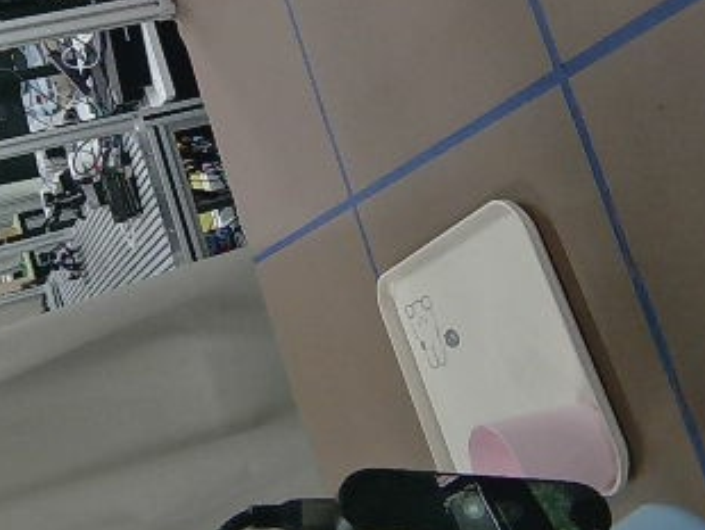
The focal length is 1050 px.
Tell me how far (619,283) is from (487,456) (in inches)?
6.11

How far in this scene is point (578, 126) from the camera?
0.697 m

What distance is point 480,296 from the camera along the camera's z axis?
0.873 meters

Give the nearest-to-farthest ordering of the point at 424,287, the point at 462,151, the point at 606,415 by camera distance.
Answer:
the point at 606,415
the point at 462,151
the point at 424,287

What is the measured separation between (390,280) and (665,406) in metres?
0.365

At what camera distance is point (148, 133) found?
204.9cm

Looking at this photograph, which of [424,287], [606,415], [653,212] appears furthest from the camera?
[424,287]

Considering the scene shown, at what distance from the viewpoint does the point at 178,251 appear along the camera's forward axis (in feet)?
6.744

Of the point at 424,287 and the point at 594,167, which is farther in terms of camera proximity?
the point at 424,287

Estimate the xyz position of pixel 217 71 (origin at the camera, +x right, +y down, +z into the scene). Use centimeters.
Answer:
(-17.8, -25.4, 136.0)

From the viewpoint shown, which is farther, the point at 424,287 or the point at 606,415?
the point at 424,287

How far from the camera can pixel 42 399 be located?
1.872 metres

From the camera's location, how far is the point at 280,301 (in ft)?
4.521

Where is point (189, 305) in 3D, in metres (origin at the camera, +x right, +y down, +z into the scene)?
(-0.301, 0.076, 1.950)

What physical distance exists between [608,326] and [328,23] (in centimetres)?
43.2

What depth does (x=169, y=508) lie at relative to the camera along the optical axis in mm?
1920

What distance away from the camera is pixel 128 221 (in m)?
2.288

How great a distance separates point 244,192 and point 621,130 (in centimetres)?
80.1

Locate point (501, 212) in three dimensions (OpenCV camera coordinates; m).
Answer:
(0.112, -0.040, 0.805)

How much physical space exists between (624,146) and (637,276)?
85 mm

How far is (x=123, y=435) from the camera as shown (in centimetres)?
191.4

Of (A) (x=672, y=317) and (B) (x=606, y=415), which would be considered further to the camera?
(B) (x=606, y=415)

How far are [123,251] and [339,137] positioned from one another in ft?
4.871
